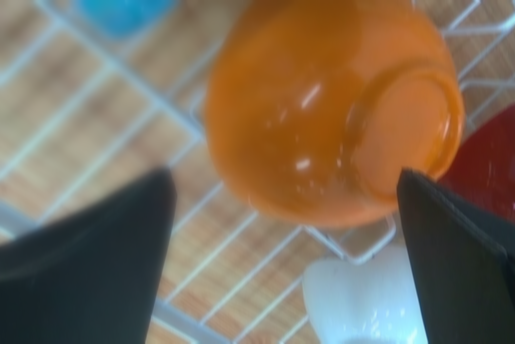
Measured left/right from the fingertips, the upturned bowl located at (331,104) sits 1.5 centimeters right.
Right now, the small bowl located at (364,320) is 11.1 centimeters from the gripper tips.
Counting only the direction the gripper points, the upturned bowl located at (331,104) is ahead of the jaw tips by 2.2 centimeters.
